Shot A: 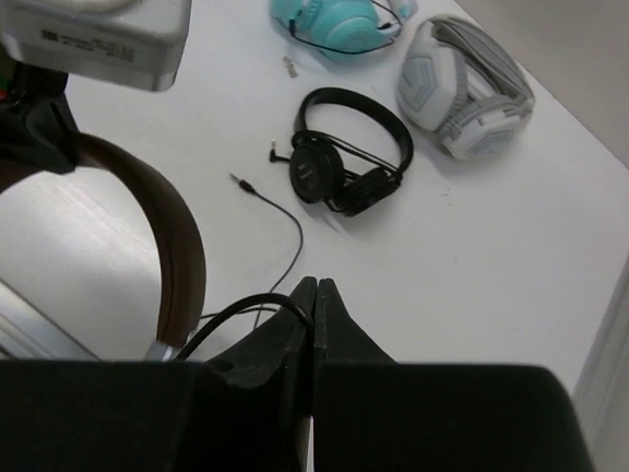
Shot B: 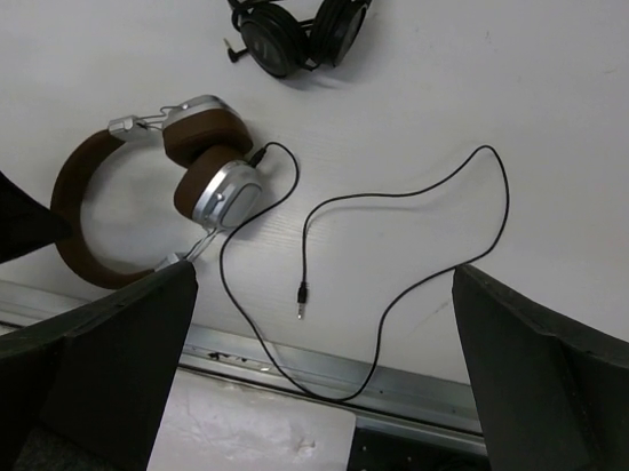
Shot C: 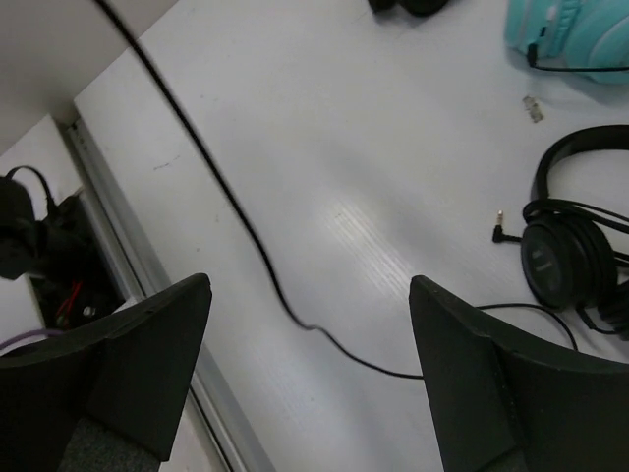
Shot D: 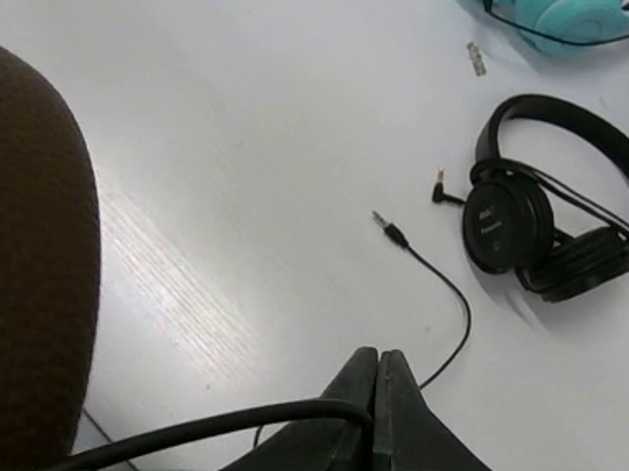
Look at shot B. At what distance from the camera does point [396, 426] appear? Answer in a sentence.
From the lens, point [396, 426] is about 40.0 cm away.
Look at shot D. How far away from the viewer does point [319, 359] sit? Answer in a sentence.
The range from the camera to point [319, 359] is 42.2 cm.
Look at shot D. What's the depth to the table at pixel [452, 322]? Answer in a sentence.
The camera is separated from the table at pixel [452, 322] by 44.1 cm.
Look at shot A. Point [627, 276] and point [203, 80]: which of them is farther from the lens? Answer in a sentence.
Comparing point [203, 80] and point [627, 276], the more distant object is point [627, 276].
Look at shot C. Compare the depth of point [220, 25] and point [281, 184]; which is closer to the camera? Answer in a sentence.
Of point [281, 184] and point [220, 25], the one nearer the lens is point [281, 184].
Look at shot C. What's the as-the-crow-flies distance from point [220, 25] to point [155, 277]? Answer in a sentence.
The vector from point [220, 25] to point [155, 277] has a length of 37.0 cm.
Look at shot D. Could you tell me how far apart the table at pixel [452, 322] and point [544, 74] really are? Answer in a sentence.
A string stretched from the table at pixel [452, 322] to point [544, 74] would measure 23.2 cm.
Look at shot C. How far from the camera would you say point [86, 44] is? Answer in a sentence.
Point [86, 44] appears at a camera distance of 57.7 cm.
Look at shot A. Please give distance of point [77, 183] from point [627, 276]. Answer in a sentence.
The distance of point [77, 183] from point [627, 276] is about 75.1 cm.
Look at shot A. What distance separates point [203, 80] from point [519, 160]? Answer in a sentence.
distance from point [203, 80] to point [519, 160] is roughly 45.3 cm
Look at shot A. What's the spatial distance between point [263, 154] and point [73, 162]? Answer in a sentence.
Point [263, 154] and point [73, 162] sit about 28.2 cm from each other.
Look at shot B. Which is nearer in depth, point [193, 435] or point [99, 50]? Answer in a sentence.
Comparing how far point [193, 435] and point [99, 50] are from the camera, the nearer is point [193, 435].
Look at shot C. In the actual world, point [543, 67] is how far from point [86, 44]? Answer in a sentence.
The segment joining point [543, 67] and point [86, 44] has a length of 61.7 cm.
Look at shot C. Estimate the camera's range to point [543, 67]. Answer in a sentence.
In camera coordinates, point [543, 67] has a depth of 32.5 cm.
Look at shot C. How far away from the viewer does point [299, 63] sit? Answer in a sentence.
The z-distance from the camera to point [299, 63] is 47.3 cm.
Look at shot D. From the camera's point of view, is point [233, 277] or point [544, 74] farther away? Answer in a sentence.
Comparing how far point [544, 74] and point [233, 277] are from the camera, the farther is point [544, 74].
